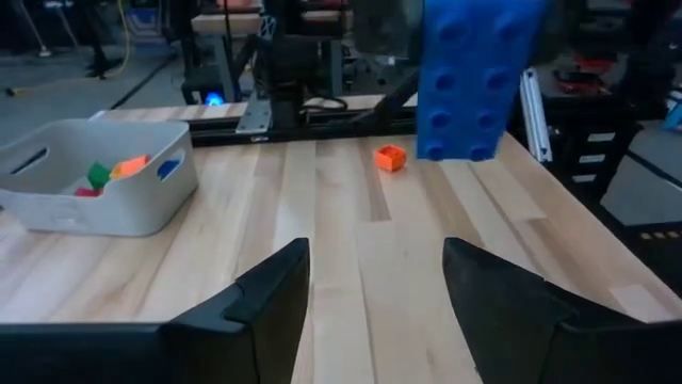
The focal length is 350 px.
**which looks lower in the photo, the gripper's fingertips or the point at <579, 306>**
The point at <579, 306> is lower in the photo.

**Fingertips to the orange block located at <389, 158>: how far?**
37.0cm, roughly.

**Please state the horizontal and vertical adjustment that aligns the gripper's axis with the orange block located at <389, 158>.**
Move the gripper 5.0cm to the right and 5.8cm down.

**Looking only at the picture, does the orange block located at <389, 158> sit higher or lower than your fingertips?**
In the picture, the orange block located at <389, 158> appears higher than the fingertips.

